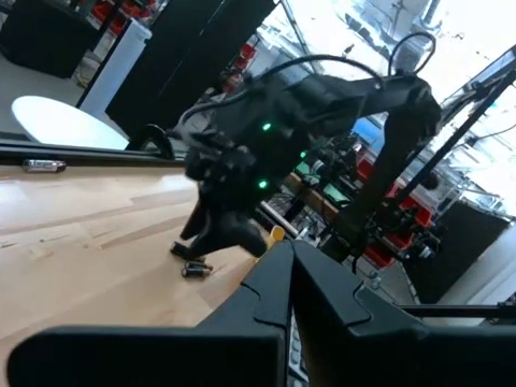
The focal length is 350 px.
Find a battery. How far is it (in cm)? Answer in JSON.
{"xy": [34, 166], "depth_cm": 39.5}
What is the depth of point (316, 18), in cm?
431.3
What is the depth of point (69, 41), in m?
3.10
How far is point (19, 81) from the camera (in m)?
2.73
